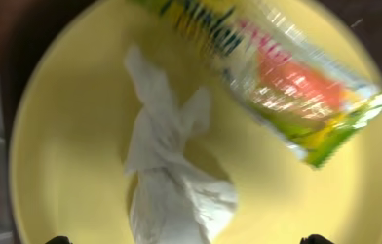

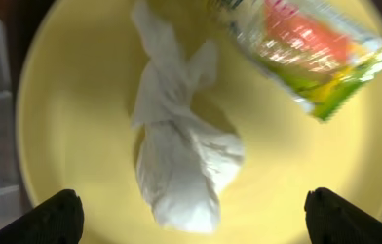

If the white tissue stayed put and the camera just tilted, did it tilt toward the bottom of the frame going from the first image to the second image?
yes
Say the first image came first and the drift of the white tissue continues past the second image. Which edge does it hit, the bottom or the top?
the top
